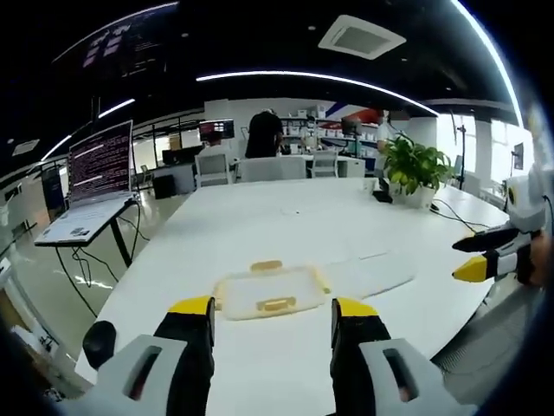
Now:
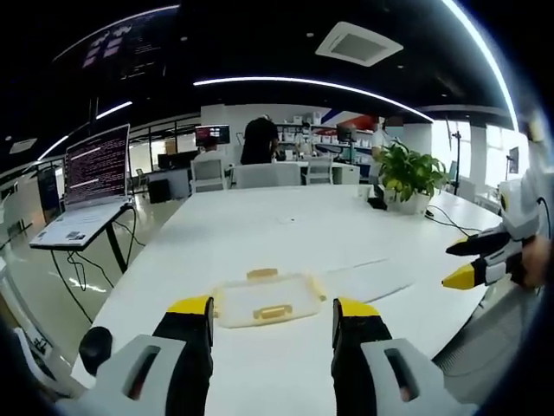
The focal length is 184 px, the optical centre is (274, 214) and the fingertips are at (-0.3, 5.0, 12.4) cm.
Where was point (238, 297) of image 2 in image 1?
[241, 289]
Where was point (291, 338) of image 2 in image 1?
[294, 331]
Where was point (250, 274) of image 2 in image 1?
[254, 266]
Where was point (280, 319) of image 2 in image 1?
[284, 311]
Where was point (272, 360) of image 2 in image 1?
[275, 353]
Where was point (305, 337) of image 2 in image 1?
[308, 330]
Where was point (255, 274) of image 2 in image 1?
[259, 266]
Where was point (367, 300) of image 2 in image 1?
[371, 293]
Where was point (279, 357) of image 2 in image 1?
[282, 350]
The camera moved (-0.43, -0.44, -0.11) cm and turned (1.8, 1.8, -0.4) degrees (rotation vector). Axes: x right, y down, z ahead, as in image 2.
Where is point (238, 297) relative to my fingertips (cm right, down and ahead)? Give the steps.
Match in image 1: (241, 289)
Lens distortion: small
Corrected for the turn = (241, 289) rotated by (-1.8, -1.8, 0.4) degrees = (234, 296)
Shift in x = 234 - 238 = -4 px, too small to triangulate
Depth by eye: about 30.9 cm
Right of the camera: about -6.6 cm
Down from the camera: about 15.2 cm
Offset = (right, down, depth) - fingertips = (-6.6, 15.2, 30.9) - (-0.3, 5.0, 12.4) = (-6.3, 10.2, 18.5) cm
If I closed now, would that point be between the fingertips? no
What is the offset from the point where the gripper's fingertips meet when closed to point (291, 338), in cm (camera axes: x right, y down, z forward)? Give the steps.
Match in image 1: (294, 331)
Lens distortion: too large to triangulate
Depth by eye: about 22.5 cm
Right of the camera: about 2.5 cm
Down from the camera: about 18.2 cm
Offset = (right, down, depth) - fingertips = (2.5, 18.2, 22.5) - (-0.3, 5.0, 12.4) = (2.8, 13.2, 10.1) cm
If I closed now, would that point be between the fingertips? no
